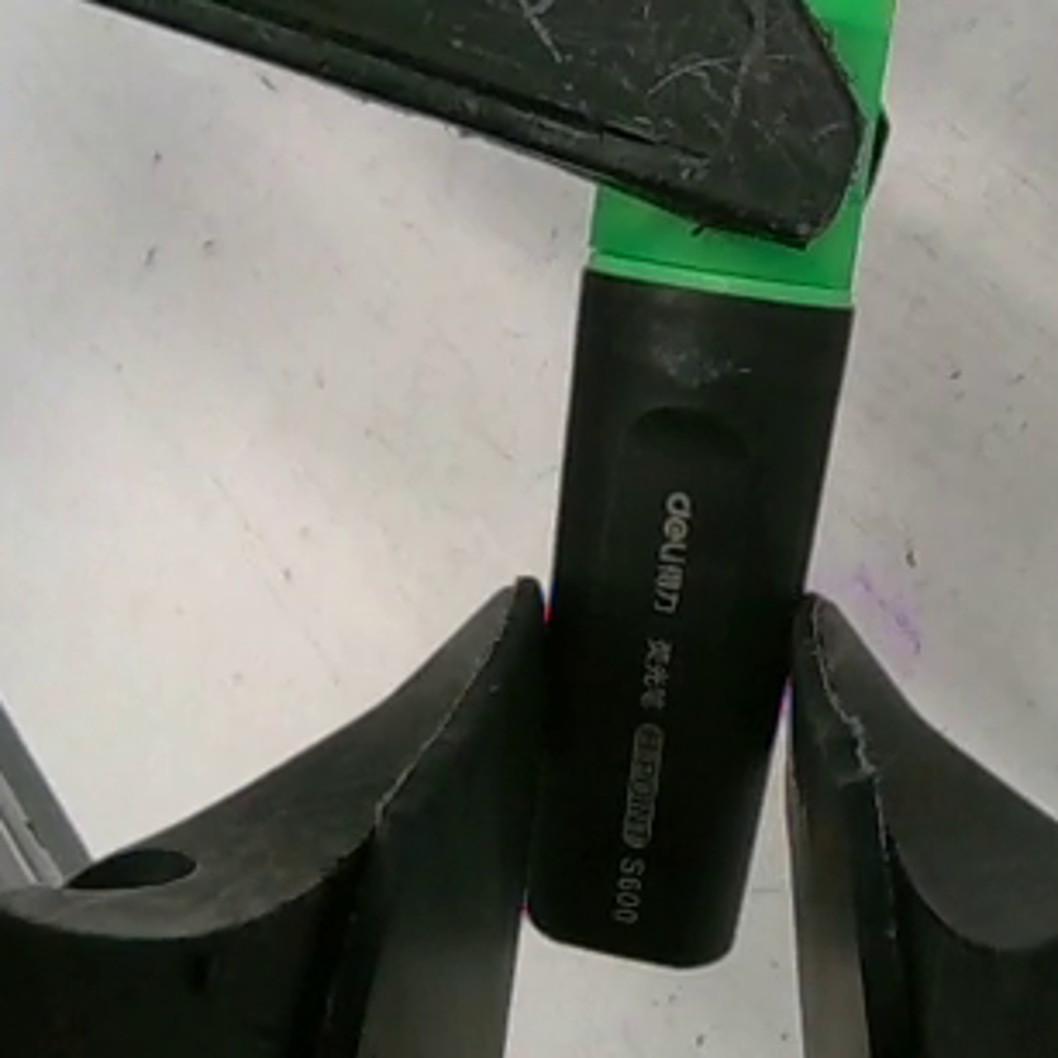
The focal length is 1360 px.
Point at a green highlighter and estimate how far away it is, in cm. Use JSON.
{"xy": [711, 332], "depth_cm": 12.7}
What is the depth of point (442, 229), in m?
0.31
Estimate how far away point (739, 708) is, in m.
0.14
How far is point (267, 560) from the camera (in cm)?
32.3
